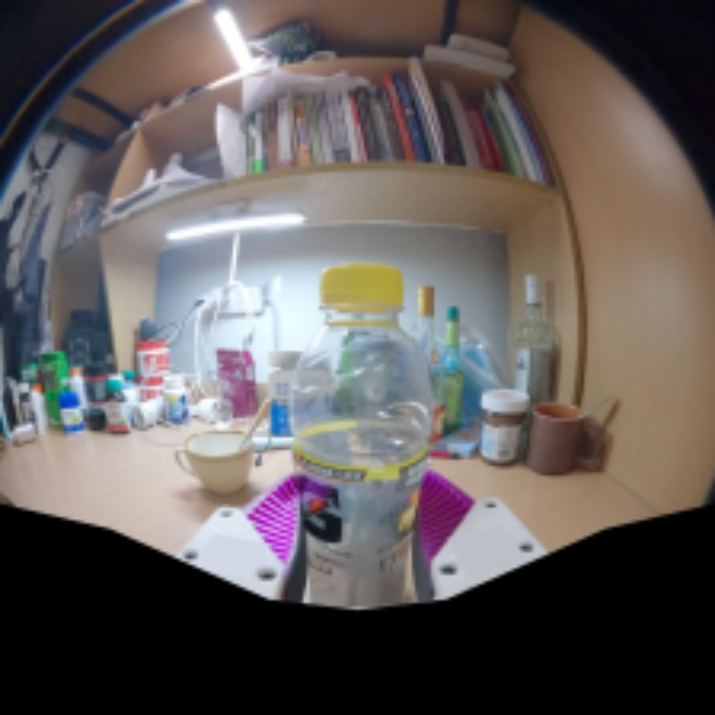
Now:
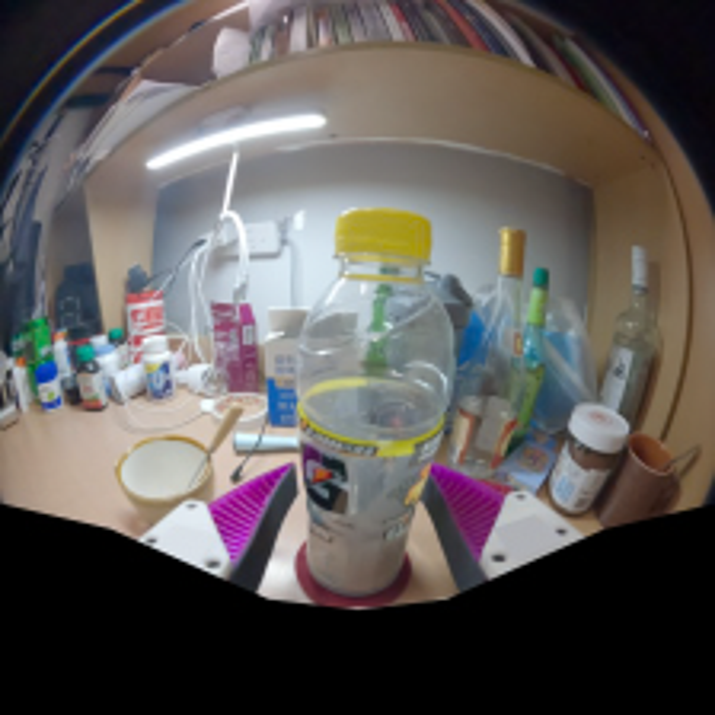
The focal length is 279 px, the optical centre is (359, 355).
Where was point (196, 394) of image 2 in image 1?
[208, 421]
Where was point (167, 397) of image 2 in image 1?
[185, 423]
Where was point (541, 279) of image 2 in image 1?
[452, 314]
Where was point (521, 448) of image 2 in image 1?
[457, 431]
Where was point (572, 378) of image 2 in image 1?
[487, 377]
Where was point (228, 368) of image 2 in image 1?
[232, 400]
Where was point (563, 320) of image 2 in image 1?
[474, 339]
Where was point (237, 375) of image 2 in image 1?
[241, 404]
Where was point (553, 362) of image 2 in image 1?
[470, 368]
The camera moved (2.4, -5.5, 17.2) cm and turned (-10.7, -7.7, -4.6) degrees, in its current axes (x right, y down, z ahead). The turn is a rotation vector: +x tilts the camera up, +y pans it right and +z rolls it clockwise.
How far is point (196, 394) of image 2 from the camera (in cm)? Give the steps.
In image 1: (208, 421)
Lens distortion: too large to triangulate
Depth ≈ 45.1 cm
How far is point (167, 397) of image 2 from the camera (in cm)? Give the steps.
In image 1: (185, 423)
Lens distortion: too large to triangulate
Depth ≈ 41.0 cm
